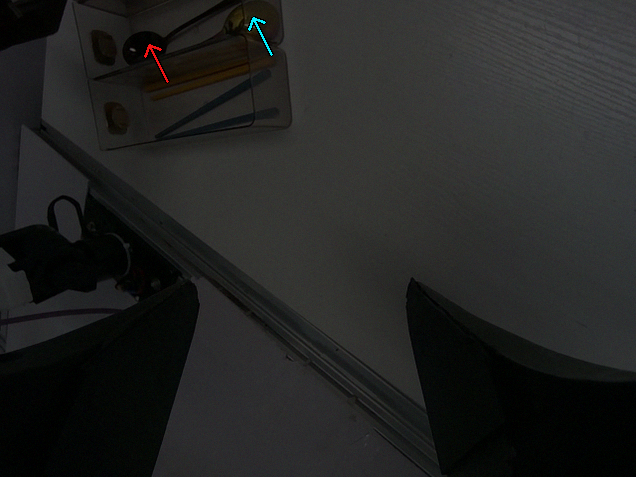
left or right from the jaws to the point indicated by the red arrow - left
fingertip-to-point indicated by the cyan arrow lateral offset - 57 millimetres left
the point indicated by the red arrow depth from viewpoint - 442 millimetres
